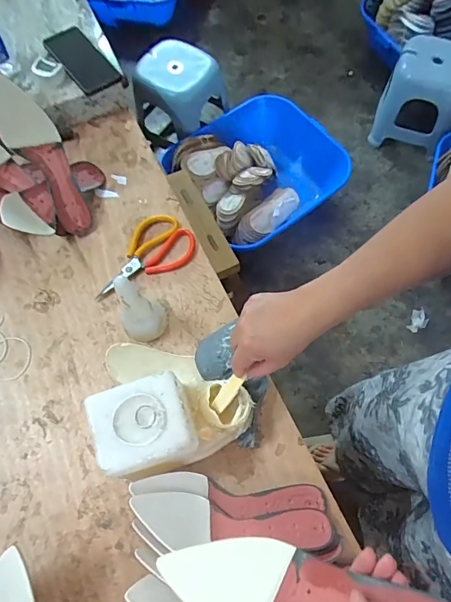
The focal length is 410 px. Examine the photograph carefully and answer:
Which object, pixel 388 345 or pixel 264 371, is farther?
pixel 388 345

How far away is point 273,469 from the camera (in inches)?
22.15

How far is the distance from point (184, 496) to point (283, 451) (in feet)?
0.506

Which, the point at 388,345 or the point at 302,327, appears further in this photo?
the point at 388,345

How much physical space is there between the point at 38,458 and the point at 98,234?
1.266 feet

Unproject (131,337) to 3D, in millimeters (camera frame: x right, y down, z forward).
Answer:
(-147, 62, 665)

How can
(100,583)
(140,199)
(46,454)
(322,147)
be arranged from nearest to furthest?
(100,583) → (46,454) → (140,199) → (322,147)

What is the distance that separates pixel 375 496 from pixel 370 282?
825 mm

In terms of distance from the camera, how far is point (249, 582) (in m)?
0.344

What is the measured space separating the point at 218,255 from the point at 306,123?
0.900 meters

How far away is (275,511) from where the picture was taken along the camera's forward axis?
0.517 meters

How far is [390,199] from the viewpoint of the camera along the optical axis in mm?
1657

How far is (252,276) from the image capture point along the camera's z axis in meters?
1.445

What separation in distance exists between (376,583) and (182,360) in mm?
417

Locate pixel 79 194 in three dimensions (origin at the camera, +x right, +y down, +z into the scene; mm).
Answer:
(-246, -177, 758)

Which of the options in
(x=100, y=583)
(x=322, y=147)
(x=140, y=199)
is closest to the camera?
(x=100, y=583)

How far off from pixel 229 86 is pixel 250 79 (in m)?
0.106

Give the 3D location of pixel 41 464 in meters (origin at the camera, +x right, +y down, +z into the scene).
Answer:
(-0.265, 0.239, 0.593)

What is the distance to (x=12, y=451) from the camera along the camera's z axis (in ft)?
1.985

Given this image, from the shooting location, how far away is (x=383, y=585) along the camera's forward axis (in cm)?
29.5

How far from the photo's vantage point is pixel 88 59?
896mm

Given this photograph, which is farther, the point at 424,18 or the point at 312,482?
the point at 424,18

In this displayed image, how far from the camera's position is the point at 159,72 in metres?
1.546
